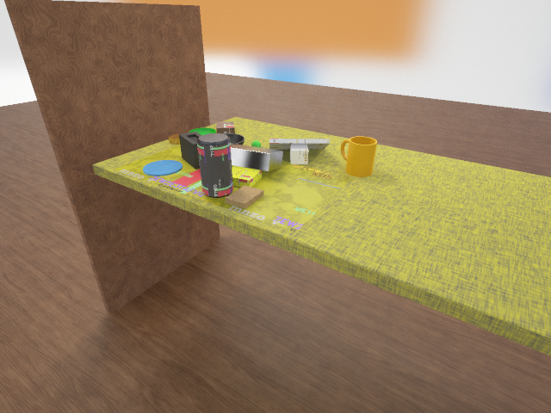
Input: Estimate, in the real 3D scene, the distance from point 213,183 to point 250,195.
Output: 8.1 centimetres.
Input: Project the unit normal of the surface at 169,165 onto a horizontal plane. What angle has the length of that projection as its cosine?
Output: 90 deg.
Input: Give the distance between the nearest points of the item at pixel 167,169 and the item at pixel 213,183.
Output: 12.1 centimetres.
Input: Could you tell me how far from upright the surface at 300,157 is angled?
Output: 0 deg.
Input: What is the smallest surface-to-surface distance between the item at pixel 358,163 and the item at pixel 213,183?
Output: 28.6 centimetres.
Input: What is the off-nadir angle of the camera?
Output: 61 deg.
